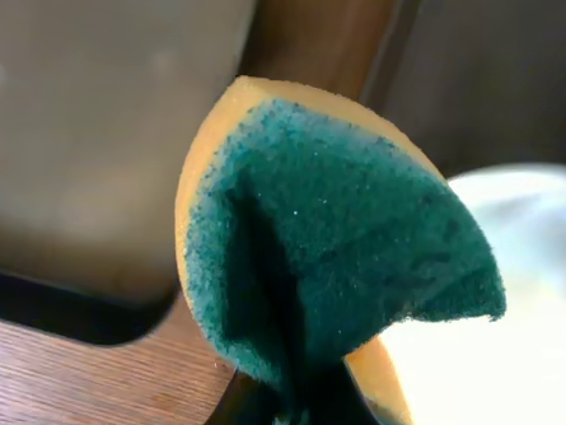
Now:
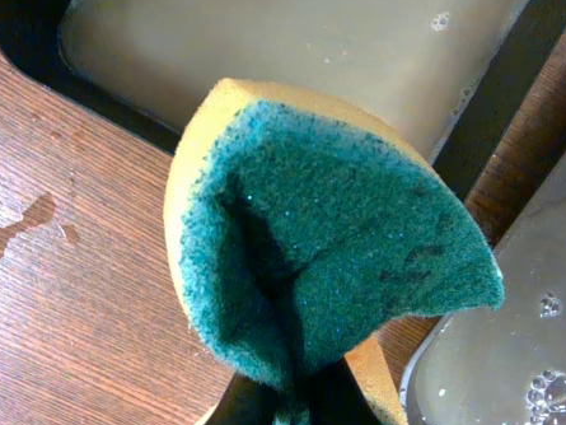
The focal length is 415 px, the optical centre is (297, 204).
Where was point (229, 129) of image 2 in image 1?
moved
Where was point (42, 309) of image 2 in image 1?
out of view
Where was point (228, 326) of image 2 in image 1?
on the gripper
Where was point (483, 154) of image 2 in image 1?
hidden
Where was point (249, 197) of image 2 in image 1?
moved
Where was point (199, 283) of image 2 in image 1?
moved
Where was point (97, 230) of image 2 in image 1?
out of view
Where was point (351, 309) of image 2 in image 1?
moved
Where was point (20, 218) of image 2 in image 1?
out of view
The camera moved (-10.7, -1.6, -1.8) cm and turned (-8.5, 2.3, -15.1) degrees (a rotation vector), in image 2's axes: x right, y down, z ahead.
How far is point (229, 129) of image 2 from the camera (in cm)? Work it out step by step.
Same point in image 1: it moved, so can't triangulate
Depth by eye ≈ 6.3 cm
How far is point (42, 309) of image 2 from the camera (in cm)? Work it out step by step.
Same point in image 1: out of view, so can't triangulate
Depth by eye ≈ 19.6 cm
